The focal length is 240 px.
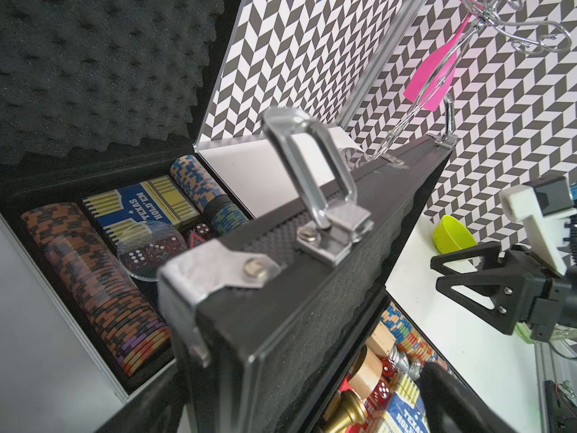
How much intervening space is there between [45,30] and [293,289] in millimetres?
240

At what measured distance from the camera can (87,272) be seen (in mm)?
205

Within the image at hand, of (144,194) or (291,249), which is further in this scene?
(144,194)

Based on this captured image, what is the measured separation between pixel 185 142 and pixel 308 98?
38.4 centimetres

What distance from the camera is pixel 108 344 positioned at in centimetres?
19.6

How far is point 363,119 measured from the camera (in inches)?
30.82

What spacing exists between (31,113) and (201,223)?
0.180 m

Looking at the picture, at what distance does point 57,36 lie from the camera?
17.0 cm

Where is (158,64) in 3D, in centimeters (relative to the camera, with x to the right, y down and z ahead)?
(-13.1, -14.4, 24.1)

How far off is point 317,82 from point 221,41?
0.388 meters

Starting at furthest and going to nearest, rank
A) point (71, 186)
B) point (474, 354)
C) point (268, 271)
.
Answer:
point (474, 354) → point (71, 186) → point (268, 271)

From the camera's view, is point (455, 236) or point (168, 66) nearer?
point (168, 66)

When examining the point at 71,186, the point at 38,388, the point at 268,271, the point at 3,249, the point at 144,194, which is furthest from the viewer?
the point at 144,194

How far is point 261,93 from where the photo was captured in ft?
1.600

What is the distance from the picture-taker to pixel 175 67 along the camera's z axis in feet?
0.840

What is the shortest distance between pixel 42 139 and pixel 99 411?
0.225 metres

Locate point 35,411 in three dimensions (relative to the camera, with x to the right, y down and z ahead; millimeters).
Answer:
(-183, 132, 163)

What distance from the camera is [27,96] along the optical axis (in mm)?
182

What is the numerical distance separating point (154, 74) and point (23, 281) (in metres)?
0.216

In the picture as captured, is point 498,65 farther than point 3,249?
Yes

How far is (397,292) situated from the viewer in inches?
17.20

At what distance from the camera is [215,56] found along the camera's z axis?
10.83 inches

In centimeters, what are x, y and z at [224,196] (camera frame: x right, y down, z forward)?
(-8.7, -2.4, 32.3)
